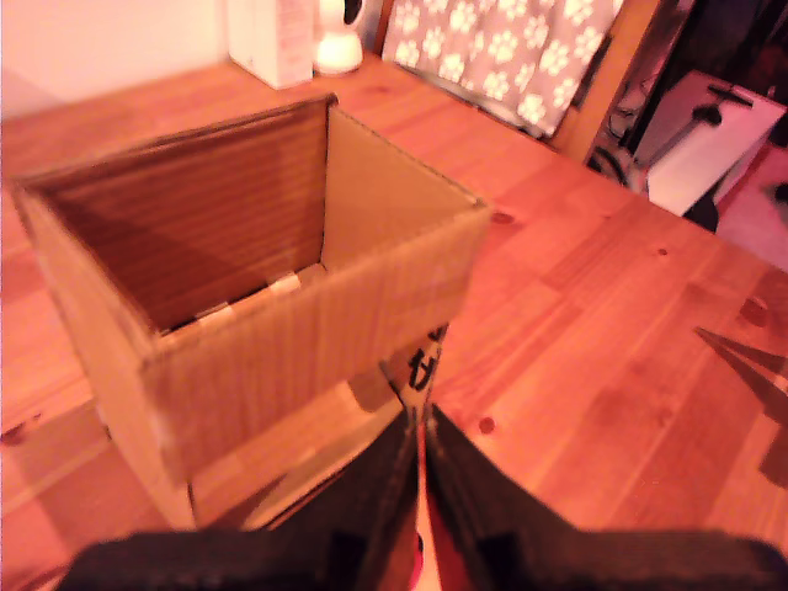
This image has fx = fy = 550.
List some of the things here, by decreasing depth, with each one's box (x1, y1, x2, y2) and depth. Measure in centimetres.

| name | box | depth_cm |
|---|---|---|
| white round device | [314, 0, 367, 75] | 65.3 |
| paw print fabric | [383, 0, 623, 135] | 64.1 |
| white carton | [227, 0, 315, 89] | 59.5 |
| open cardboard box | [14, 96, 489, 527] | 30.4 |

